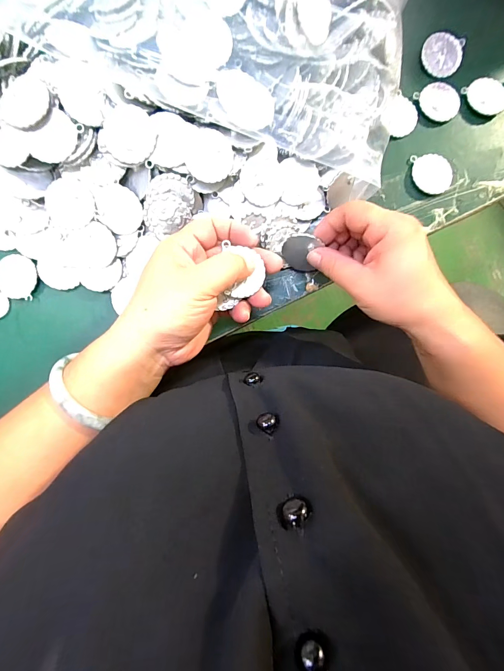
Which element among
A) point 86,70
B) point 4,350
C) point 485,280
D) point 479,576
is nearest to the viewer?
point 479,576

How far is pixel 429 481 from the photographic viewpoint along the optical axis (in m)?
0.142

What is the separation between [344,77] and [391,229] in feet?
0.438

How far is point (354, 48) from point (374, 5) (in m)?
0.039

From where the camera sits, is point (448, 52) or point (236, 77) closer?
point (236, 77)

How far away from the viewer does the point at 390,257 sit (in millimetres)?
222

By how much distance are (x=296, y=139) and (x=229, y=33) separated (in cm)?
9.4

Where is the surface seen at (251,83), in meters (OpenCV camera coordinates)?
(0.000, -0.195, 0.253)

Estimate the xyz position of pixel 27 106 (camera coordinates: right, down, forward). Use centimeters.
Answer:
(-16.0, -16.3, 23.2)

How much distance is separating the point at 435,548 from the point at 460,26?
427 mm

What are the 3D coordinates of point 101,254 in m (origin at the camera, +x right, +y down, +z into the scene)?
(-0.127, -0.069, 0.277)

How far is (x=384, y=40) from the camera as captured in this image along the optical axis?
0.252 meters

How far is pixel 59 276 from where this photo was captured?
283 mm

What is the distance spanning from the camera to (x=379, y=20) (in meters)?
0.254

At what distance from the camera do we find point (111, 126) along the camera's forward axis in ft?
0.790

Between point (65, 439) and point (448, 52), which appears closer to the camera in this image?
point (65, 439)

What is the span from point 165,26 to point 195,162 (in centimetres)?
10.5

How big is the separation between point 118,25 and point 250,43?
0.102 m

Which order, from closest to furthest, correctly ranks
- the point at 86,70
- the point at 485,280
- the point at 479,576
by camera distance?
the point at 479,576 < the point at 86,70 < the point at 485,280

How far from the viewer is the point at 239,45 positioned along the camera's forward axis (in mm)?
263

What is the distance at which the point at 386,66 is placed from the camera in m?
0.261

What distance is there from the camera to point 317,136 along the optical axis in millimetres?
261

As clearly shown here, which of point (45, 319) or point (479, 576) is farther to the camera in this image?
point (45, 319)
